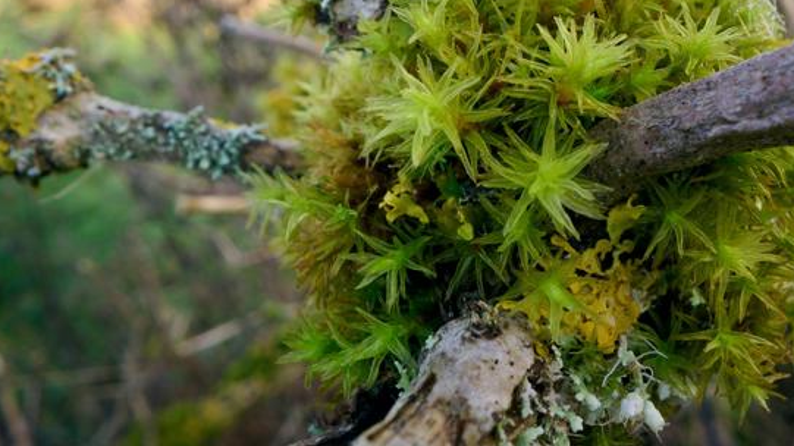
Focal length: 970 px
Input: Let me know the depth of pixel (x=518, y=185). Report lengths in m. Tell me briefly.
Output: Pixel (x=518, y=185) has a depth from the camera of 0.092m.
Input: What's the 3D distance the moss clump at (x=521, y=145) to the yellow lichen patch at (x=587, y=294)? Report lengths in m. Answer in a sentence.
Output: Taking depth into account, the moss clump at (x=521, y=145) and the yellow lichen patch at (x=587, y=294) are 0.016m apart.
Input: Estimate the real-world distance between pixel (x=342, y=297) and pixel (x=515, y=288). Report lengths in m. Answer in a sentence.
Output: In the real scene, pixel (x=342, y=297) and pixel (x=515, y=288) are separated by 0.020m, point to point.
